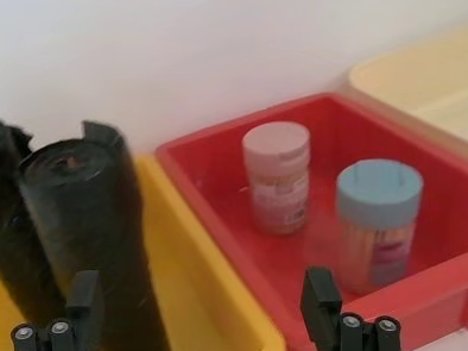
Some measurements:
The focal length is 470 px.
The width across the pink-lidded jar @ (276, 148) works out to 1.8 in.
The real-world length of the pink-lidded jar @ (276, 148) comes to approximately 3.5 in.
